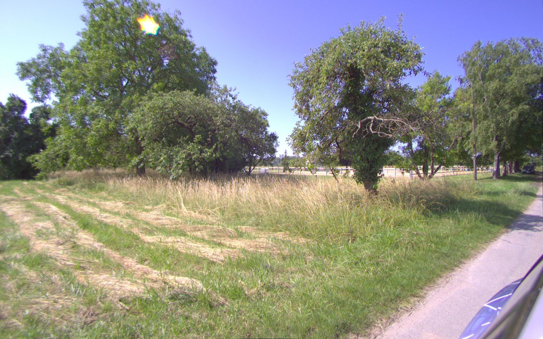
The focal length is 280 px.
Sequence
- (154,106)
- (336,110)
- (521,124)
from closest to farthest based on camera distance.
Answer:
(336,110), (154,106), (521,124)

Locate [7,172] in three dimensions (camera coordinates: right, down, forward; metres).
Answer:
(-23.50, 0.56, 25.31)

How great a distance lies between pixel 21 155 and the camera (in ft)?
78.8

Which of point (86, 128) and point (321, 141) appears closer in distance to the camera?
point (321, 141)

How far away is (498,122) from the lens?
27.9m

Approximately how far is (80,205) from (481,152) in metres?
37.1

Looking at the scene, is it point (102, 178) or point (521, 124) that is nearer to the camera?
point (102, 178)

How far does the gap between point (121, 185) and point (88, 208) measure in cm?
548

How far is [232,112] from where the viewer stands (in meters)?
15.2

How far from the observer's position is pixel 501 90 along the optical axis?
29843 mm

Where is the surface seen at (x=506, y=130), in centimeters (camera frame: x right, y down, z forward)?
(2623, -374, 3082)

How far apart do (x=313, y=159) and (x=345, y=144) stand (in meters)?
1.57

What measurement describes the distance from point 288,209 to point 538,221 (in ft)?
22.4

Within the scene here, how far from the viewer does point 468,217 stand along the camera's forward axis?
282 inches

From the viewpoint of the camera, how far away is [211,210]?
30.0 feet

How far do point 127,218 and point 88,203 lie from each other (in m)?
5.39

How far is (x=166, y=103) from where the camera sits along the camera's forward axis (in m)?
14.1

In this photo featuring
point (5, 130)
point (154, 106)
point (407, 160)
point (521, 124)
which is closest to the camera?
point (154, 106)

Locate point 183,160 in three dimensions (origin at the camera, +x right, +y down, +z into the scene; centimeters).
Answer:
(-386, -26, 1279)

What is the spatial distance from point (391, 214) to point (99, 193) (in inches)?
610

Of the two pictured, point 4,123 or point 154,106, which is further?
point 4,123

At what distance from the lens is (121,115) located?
1829 cm

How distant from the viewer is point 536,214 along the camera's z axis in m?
8.85
